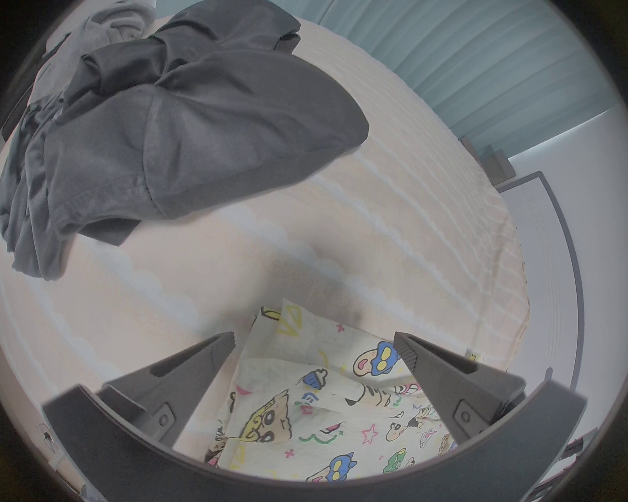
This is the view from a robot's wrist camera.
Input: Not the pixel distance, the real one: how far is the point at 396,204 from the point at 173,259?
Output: The distance is about 241 millimeters.
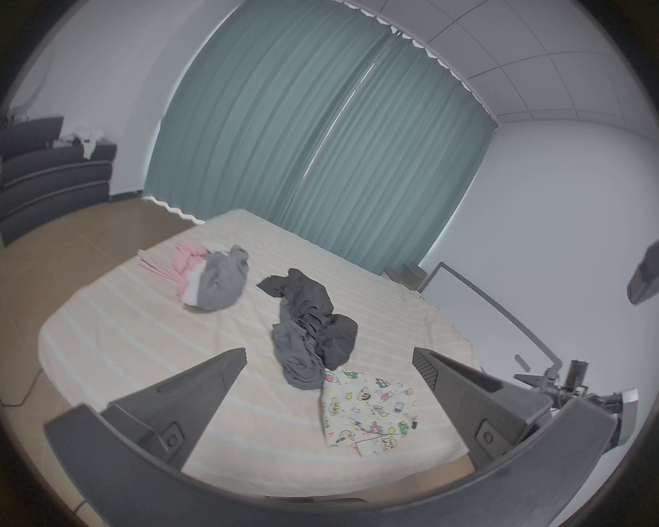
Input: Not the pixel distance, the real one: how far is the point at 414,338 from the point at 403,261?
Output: The distance is about 1295 millimeters.
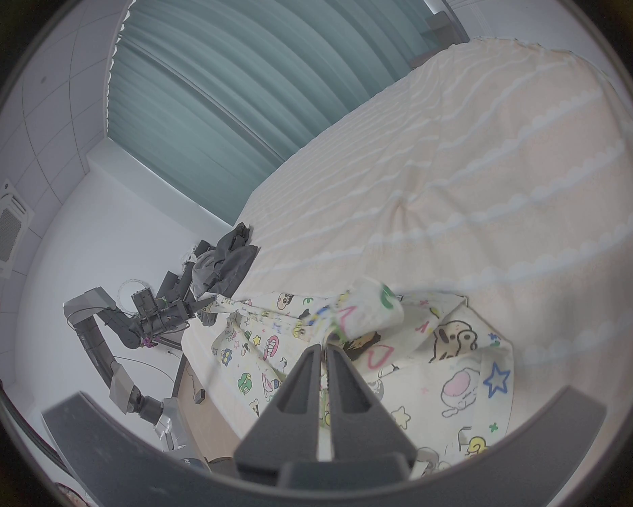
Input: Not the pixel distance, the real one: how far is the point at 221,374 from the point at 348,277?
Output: The distance is about 434 millimeters.
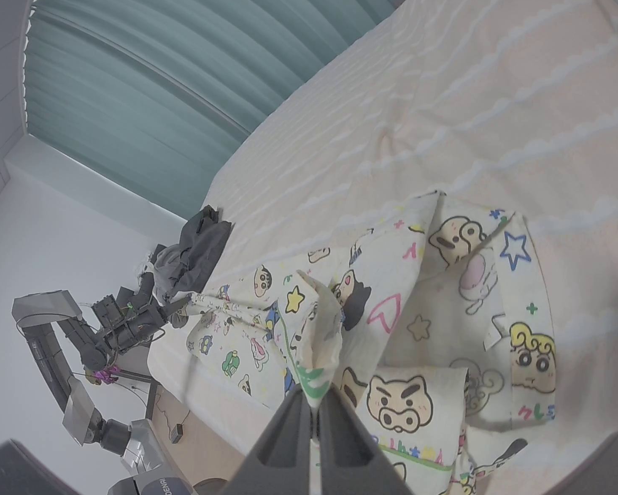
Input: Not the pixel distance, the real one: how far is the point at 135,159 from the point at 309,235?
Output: The distance is about 2471 millimeters.
